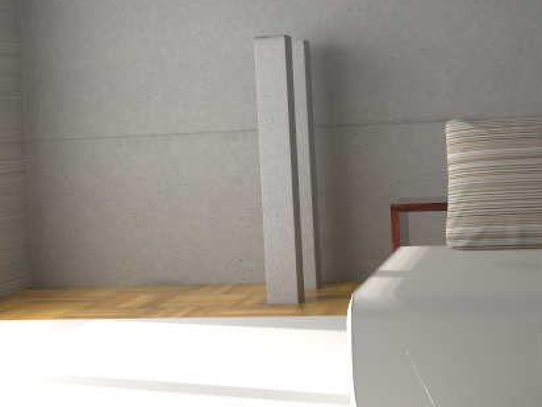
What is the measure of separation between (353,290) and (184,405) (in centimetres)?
303

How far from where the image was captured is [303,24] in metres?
8.19

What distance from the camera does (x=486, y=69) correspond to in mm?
7920

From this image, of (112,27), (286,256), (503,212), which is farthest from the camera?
(112,27)

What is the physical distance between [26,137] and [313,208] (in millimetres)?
2321

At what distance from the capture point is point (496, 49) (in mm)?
7898

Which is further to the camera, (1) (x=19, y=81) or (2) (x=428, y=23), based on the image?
(1) (x=19, y=81)

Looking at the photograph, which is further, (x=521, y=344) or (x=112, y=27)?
(x=112, y=27)

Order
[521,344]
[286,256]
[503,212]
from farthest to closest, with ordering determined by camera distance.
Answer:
[286,256], [503,212], [521,344]

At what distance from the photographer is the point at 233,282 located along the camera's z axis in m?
8.46

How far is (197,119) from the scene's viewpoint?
8422 millimetres

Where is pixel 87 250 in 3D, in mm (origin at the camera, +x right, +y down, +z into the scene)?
(-1356, 343, 8700)

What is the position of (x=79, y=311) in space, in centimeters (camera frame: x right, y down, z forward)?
(-122, 68, 756)

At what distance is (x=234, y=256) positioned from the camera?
8.45m

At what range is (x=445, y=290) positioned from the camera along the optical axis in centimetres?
423

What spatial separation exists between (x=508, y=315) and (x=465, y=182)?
1460 mm

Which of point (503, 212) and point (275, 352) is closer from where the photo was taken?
point (503, 212)

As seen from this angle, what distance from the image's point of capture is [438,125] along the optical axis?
26.3 ft

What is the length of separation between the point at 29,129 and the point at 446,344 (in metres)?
5.31

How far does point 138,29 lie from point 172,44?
0.29 m

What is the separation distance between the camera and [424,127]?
26.4ft

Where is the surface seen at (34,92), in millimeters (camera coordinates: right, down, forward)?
(-1769, -830, 8697)

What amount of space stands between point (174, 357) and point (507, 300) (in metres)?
2.29
